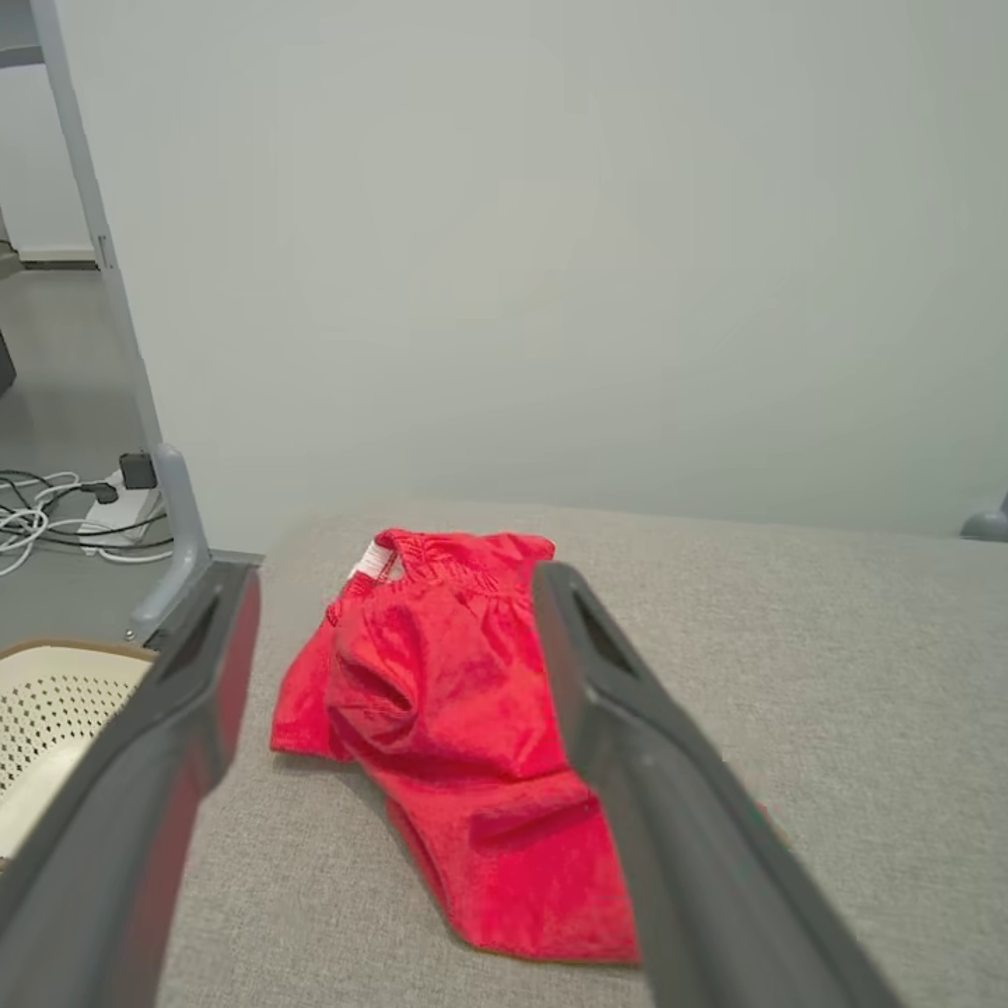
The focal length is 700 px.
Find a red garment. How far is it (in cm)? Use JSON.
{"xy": [417, 697], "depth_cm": 26.6}
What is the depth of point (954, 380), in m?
0.649
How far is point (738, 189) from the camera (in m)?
0.612
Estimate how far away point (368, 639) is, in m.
0.280
